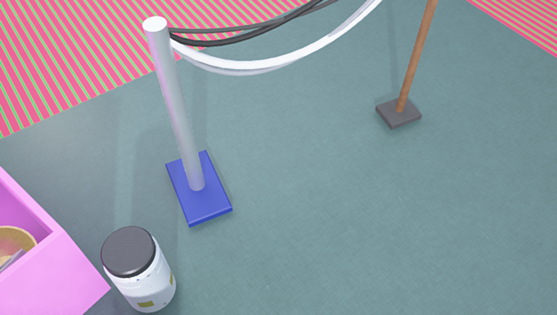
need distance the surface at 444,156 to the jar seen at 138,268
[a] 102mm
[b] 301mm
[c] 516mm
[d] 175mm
c
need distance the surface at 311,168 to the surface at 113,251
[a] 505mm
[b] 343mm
b
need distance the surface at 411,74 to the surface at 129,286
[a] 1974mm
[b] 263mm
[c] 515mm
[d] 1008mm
c
